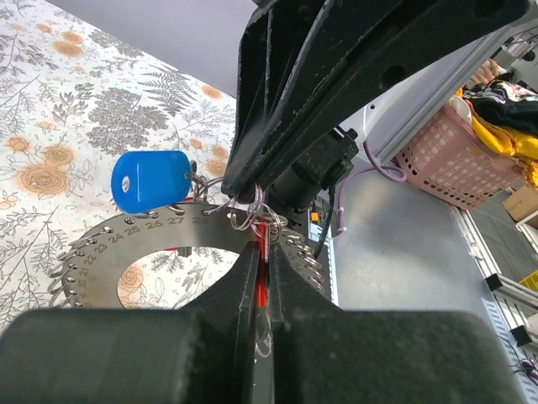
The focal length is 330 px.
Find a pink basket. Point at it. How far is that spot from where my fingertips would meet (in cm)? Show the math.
Where the fingertips would meet: at (262, 247), depth ≈ 14.9 cm
Pink basket: at (445, 160), depth ≈ 72.0 cm
Ahead = object depth − fingertip depth = 72.0 − 14.9 = 57.1 cm
Right of the fingertips ≈ 39.2 cm
Down from the fingertips ≈ -12.1 cm
Distance = √(ahead² + right² + down²) = √(57.1² + 39.2² + (-12.1)²) = 70.3 cm
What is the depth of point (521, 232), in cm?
382.0
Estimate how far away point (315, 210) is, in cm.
54.0
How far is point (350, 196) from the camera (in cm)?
61.6
